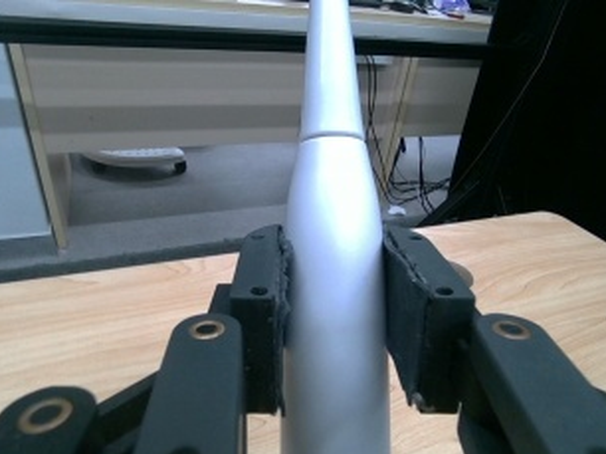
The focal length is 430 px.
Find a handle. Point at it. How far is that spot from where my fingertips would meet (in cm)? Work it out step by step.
Where the fingertips would meet: pixel (325, 245), depth ≈ 11.2 cm
Handle: pixel (333, 298), depth ≈ 9.3 cm
Ahead = object depth - fingertip depth = 9.3 - 11.2 = -1.9 cm
Right of the fingertips ≈ 0.0 cm
Down from the fingertips ≈ 1.1 cm
Straight-line distance = √(ahead² + right² + down²) = √((-1.9)² + 0.0² + 1.1²) = 2.2 cm
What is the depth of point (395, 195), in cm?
189.5
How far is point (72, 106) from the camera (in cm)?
112.6
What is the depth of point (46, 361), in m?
0.30
